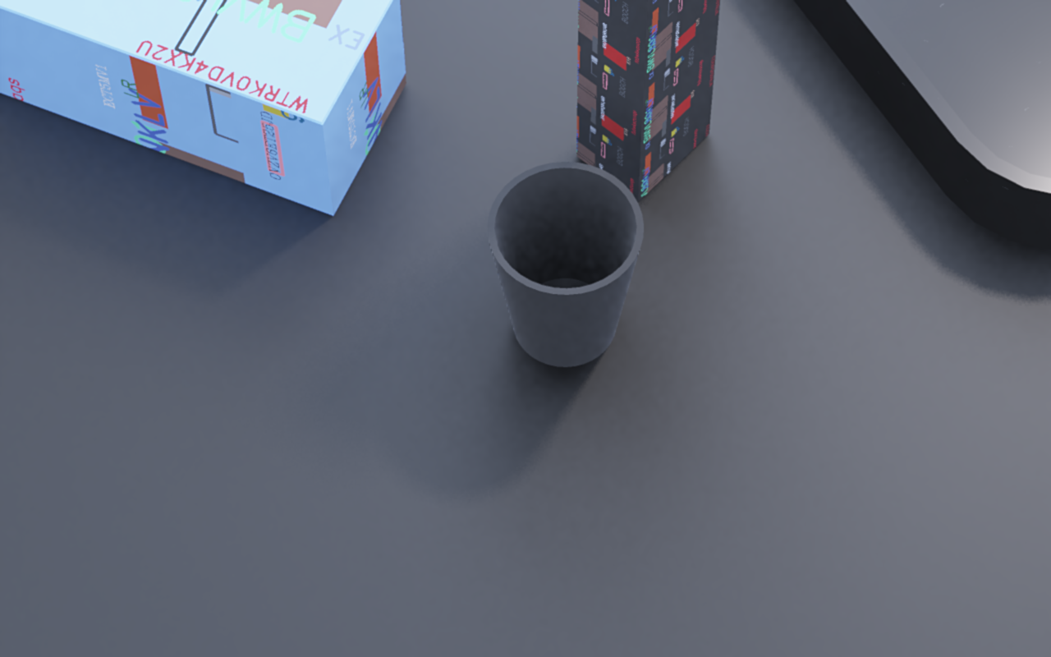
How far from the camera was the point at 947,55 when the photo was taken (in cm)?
136.1

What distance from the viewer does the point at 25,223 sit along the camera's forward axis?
1322mm

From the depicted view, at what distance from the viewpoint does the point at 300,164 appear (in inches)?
51.02

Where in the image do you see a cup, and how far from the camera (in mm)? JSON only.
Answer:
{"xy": [565, 250], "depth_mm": 1285}

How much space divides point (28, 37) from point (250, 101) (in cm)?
11.1

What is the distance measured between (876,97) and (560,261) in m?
0.172

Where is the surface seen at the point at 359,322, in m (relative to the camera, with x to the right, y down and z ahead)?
(-0.073, -0.003, 1.295)

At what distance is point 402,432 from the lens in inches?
49.91

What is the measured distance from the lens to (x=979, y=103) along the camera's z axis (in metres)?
1.347

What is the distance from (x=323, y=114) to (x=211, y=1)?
7.9 cm

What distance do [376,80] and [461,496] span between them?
19.4cm

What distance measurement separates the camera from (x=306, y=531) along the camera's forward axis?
1244 millimetres

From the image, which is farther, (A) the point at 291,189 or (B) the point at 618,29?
(A) the point at 291,189

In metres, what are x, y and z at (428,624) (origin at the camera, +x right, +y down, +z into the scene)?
(-0.040, 0.122, 1.223)

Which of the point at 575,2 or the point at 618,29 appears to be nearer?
the point at 618,29

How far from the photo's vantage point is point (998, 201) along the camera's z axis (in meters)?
1.295

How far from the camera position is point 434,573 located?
4.049 ft
